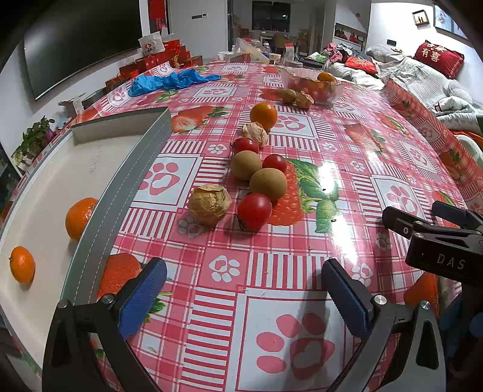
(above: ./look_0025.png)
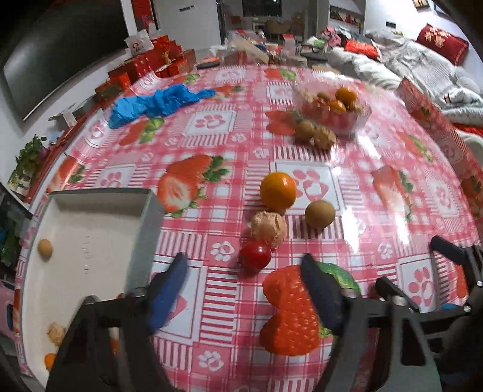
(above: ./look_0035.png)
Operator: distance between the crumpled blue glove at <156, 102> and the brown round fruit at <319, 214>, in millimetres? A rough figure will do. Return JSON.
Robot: {"answer_mm": 353}
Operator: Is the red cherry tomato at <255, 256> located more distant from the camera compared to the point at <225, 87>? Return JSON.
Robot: {"answer": false}
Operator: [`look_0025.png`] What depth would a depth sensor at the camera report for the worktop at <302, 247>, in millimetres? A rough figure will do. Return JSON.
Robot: {"answer_mm": 123}
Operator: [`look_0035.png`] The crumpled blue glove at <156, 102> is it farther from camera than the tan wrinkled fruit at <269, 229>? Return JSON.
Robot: {"answer": true}
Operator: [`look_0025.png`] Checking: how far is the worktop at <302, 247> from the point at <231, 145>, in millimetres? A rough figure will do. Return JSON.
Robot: {"answer_mm": 130}
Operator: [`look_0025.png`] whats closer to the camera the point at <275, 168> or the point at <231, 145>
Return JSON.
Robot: {"answer": "point at <275, 168>"}
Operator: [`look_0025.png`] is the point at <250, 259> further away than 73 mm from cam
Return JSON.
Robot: {"answer": true}
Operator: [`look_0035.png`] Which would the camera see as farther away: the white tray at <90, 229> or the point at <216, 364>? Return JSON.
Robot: {"answer": "white tray at <90, 229>"}
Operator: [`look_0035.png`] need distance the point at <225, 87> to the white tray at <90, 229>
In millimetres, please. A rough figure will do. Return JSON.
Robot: {"answer_mm": 367}
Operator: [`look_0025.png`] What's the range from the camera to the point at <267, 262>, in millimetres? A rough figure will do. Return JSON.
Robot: {"answer_mm": 117}
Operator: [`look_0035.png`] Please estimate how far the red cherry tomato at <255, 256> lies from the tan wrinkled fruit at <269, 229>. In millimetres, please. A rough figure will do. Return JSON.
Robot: {"answer_mm": 24}
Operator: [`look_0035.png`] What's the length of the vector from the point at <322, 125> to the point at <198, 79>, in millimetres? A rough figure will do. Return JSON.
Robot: {"answer_mm": 365}
